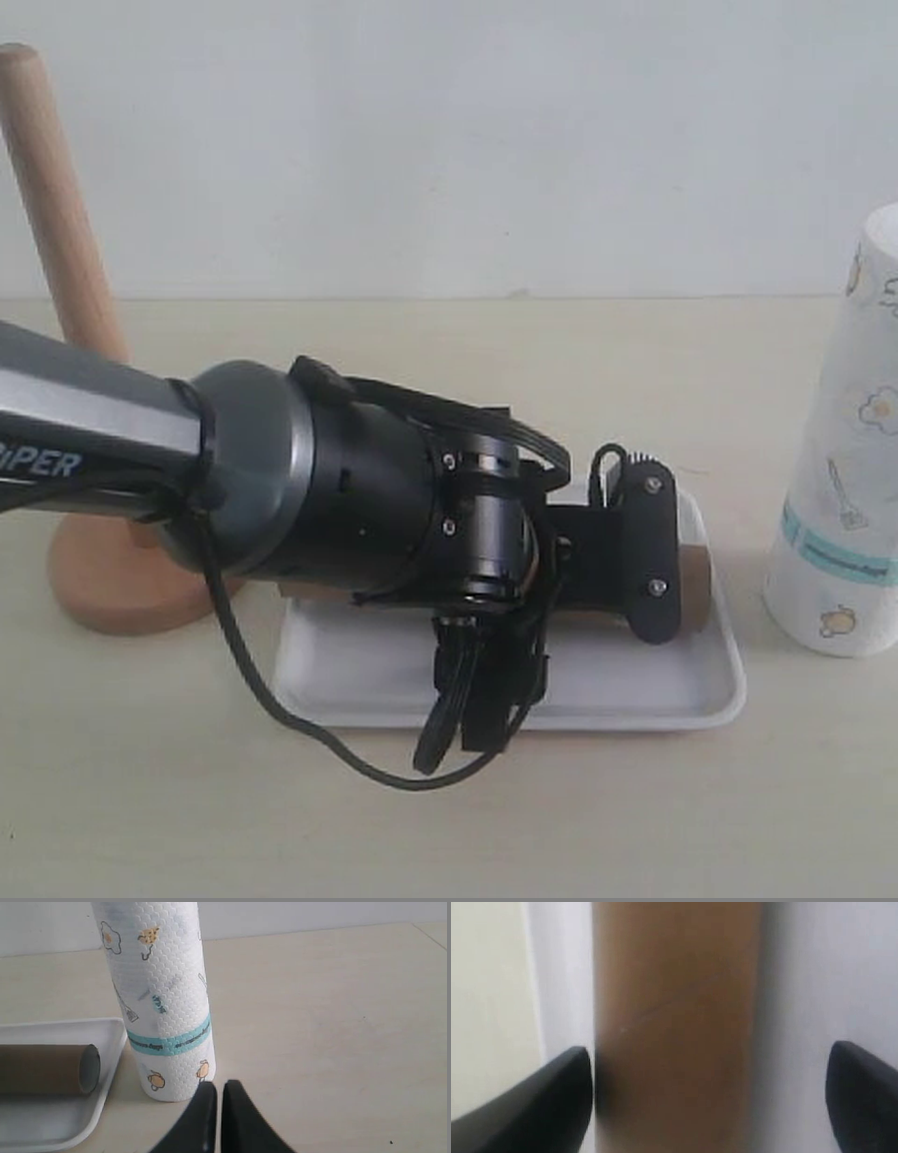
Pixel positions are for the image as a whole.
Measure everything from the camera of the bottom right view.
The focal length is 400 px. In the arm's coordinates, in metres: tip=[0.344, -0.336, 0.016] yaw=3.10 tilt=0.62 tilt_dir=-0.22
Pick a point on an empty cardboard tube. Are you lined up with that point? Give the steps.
Empty cardboard tube: pixel (678, 968)
Going straight down, the gripper lands at: (715, 1091)
Error right in the picture ≈ -0.004 m
Error up in the picture ≈ 0.038 m
Picture right, in the arm's axes = (cos(yaw), sin(yaw)) = (cos(3.10), sin(3.10)) = (-0.999, 0.042)
Picture up, in the arm's axes = (-sin(yaw), cos(yaw)) = (-0.042, -0.999)
Move = error right × picture right + error up × picture up = -0.004 × (-0.999, 0.042) + 0.038 × (-0.042, -0.999) = (0.002, -0.038) m
New position = tip + move = (0.344, -0.336) + (0.002, -0.038) = (0.346, -0.374) m
Distance to move = √(0.002² + (-0.038)²) = 0.038 m
Lined up (within 0.02 m)? 0.038 ≥ 0.02, so no
